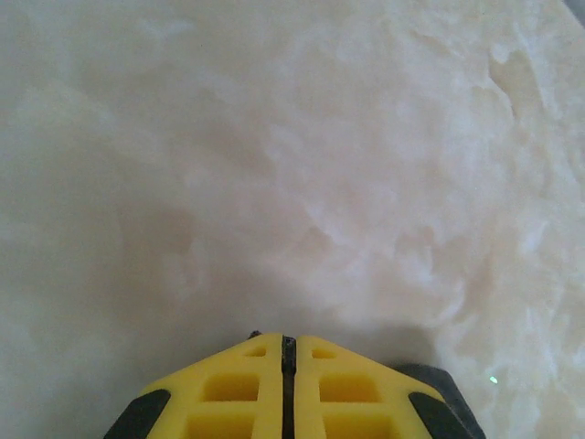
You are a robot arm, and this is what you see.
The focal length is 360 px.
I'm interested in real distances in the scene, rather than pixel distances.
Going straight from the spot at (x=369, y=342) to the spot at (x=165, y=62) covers five inches.
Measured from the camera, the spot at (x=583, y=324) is eight inches away.
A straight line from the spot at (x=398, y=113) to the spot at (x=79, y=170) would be four inches long.
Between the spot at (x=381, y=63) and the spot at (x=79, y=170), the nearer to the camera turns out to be the spot at (x=79, y=170).
